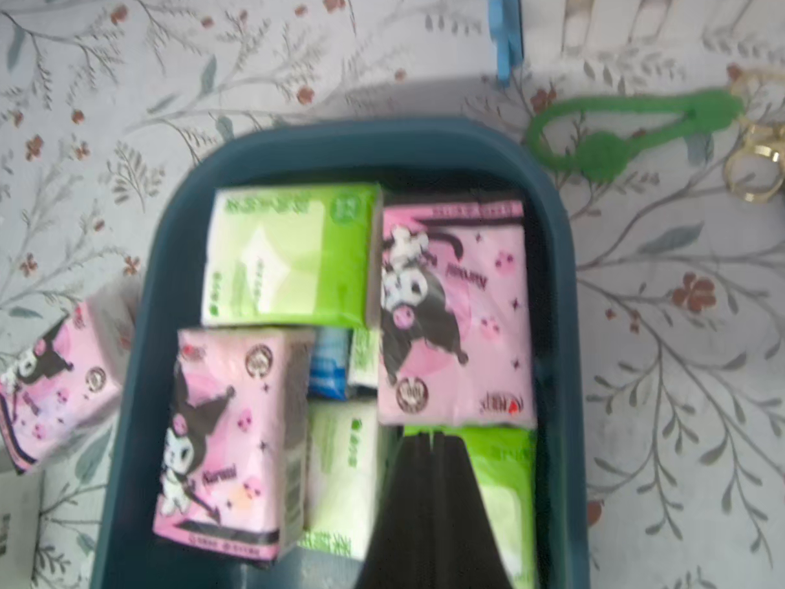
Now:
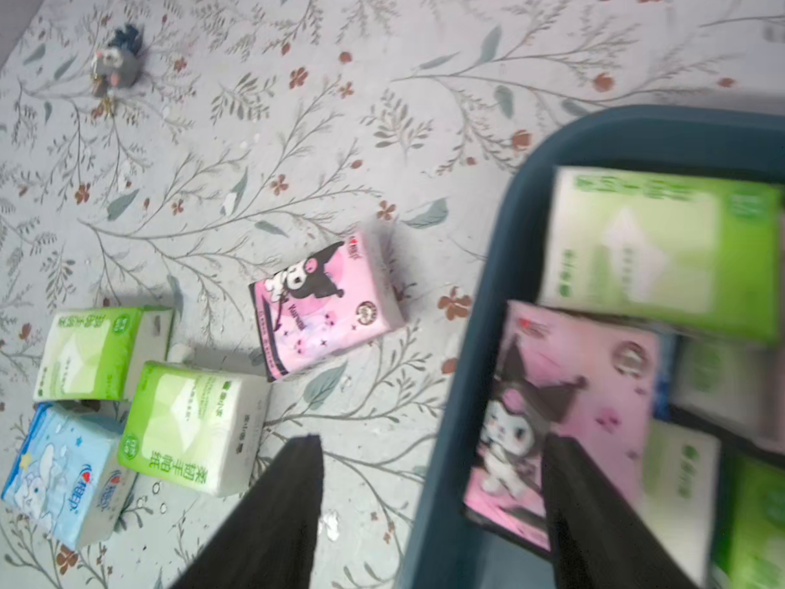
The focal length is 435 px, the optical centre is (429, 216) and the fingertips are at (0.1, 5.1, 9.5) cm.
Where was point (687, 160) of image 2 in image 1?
[315, 167]
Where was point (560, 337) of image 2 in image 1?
[212, 356]
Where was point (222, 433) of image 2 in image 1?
out of view
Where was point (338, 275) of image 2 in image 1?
[67, 349]
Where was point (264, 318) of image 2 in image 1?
[1, 413]
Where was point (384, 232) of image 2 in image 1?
[130, 288]
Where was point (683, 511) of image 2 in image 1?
[353, 479]
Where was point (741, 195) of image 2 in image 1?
[342, 199]
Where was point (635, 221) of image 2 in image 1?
[266, 236]
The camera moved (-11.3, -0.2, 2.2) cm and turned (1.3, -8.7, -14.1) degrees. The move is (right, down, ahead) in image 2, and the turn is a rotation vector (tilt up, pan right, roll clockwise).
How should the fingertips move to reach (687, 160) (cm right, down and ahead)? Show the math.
Match in image 1: (315, 167)
Lens distortion: small
Without the rotation = (315, 167) rotated by (-1.3, 8.7, 14.1) degrees = (397, 160)
Disparity in x = 397 − 687 = -290 px
Pixels from centre = 397 − 429 = -32 px
Depth = (focal length × move right − pixels from centre × move ahead) / disparity = (435 × (-11.3) − (-32) × 2.2) / (-290) = (-4915.5 − (-70.4)) / (-290) = -4845.1 / (-290) = 16.7 cm
Right of the camera = (x − centre x) × depth / focal length = (687 − 429) × 16.7 / 435 = 9.9 cm
Down from the camera = (y − centre y) × depth / focal length = (160 − 216) × 16.7 / 435 = -2.1 cm
Offset = (right, down, depth) − fingertips = (9.9, -2.1, 16.7) − (0.1, 5.1, 9.5) = (9.8, -7.2, 7.2) cm
Would closing now pinch that exact spot? no
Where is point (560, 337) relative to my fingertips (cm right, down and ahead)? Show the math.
Match in image 1: (212, 356)
Lens distortion: small
Without the rotation = (212, 356) rotated by (-1.3, 8.7, 14.1) degrees = (261, 311)
Disparity in x = 261 − 560 = -299 px
Pixels from centre = 261 − 429 = -168 px
Depth = (focal length × move right − pixels from centre × move ahead) / disparity = (435 × (-11.3) − (-168) × 2.2) / (-299) = (-4915.5 − (-369.6)) / (-299) = -4545.9 / (-299) = 15.2 cm
Right of the camera ≈ 4.6 cm
Down from the camera ≈ 4.0 cm
Offset = (right, down, depth) − fingertips = (4.6, 4.0, 15.2) − (0.1, 5.1, 9.5) = (4.5, -1.1, 5.7) cm
Would closing now pinch that exact spot? no
